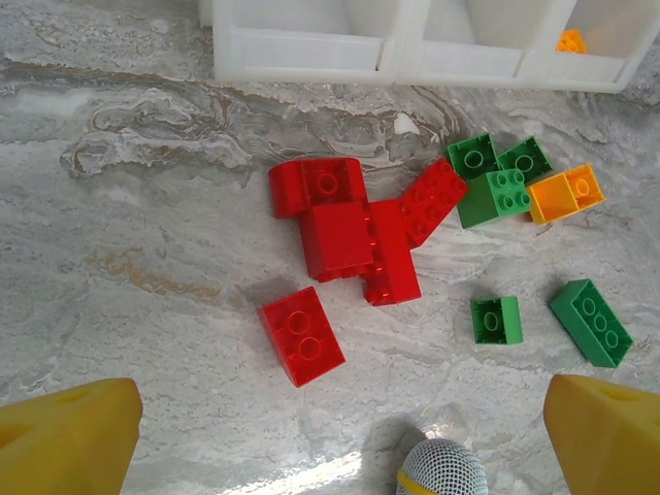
Give me the width of the red lego at (299, 330), please. I need it in centimeters.
The physical width of the red lego at (299, 330) comes out to 3.3 cm.

Along the viewing direction, how far away is the orange lego at (567, 193) in centimeters?
The distance between the lens and the orange lego at (567, 193) is 29.8 cm.

narrower than 2 cm, the green brick at (579, 306)?
nope

Give the depth of the red lego at (299, 330) relative to the camera. I need it in centimeters.
Along the camera's viewing axis, the red lego at (299, 330) is 22.8 cm out.

What's the biggest dimension of the red lego at (299, 330) in centimeters?
The longest measurement of the red lego at (299, 330) is around 4.7 cm.

Please tell me how long the green brick at (579, 306) is. I need it in centimeters.
The overall length of the green brick at (579, 306) works out to 6.9 cm.

